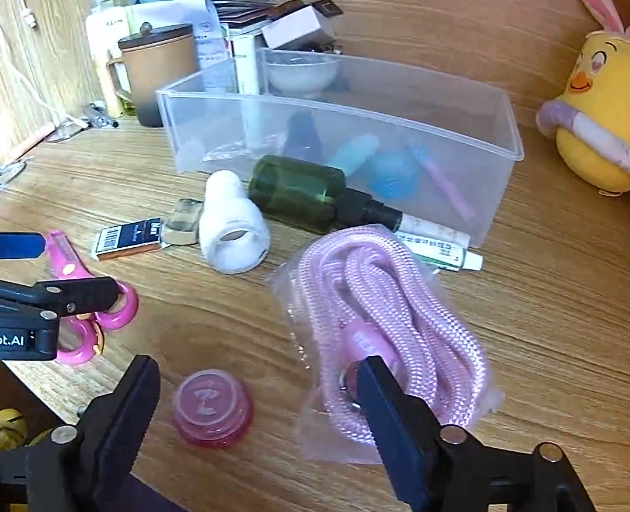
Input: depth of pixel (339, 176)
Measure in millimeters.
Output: 213
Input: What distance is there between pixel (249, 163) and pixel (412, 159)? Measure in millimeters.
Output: 122
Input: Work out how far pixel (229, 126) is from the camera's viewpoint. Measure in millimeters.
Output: 241
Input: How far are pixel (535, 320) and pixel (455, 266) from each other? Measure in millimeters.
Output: 60
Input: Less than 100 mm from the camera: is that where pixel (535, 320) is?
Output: No
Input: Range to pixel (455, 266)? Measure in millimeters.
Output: 201
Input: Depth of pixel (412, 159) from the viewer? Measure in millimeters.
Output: 203
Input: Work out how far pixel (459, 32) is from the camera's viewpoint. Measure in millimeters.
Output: 365
